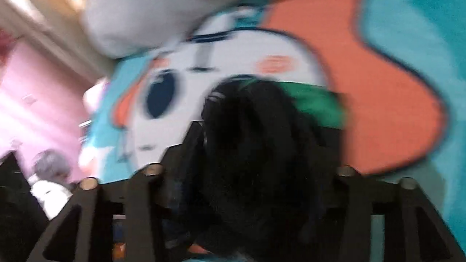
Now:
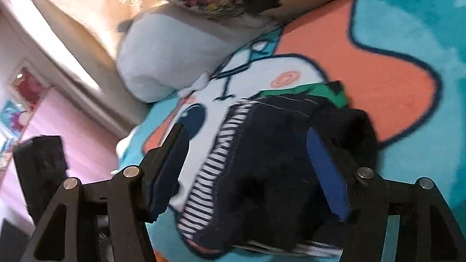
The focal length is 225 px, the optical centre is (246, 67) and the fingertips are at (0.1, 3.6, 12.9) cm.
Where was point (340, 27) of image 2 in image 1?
[344, 13]
